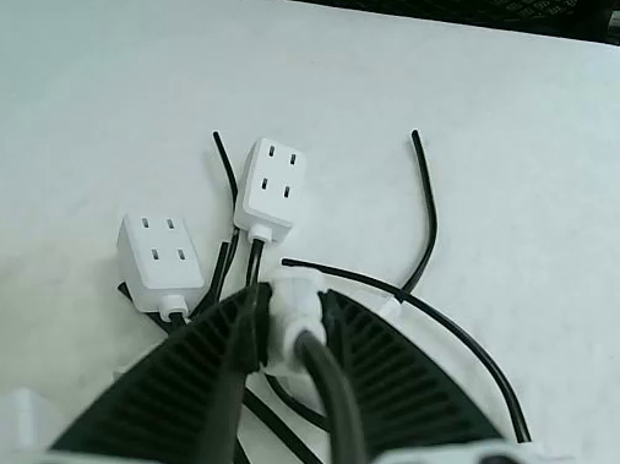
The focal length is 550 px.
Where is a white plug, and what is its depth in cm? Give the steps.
Position in the image: (159, 263)
Endpoints: (122, 276), (195, 254)
Size in pixels = √((195 − 122)² + (276 − 254)²) = 76 px
Actual size ≈ 3.3 cm
Depth = focal length × actual size ÷ size in pixels = 550 × 3.3 ÷ 76 = 23.9 cm
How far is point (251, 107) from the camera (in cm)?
35.2
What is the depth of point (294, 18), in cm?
42.6
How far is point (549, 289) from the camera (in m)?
0.250
